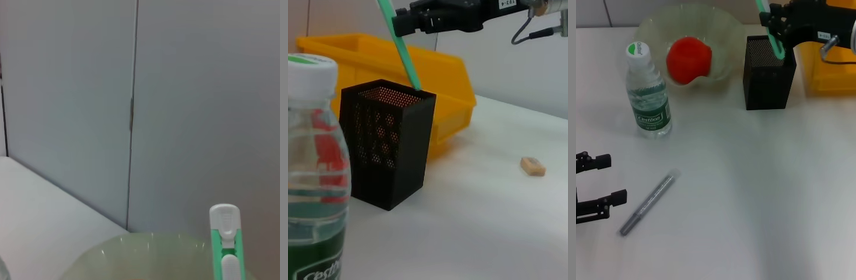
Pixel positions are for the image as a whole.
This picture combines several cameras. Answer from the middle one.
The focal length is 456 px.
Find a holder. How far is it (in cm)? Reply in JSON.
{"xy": [388, 141], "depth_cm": 43.7}
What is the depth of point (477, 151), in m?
0.647
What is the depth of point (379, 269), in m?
0.366
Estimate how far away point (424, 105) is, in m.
0.458
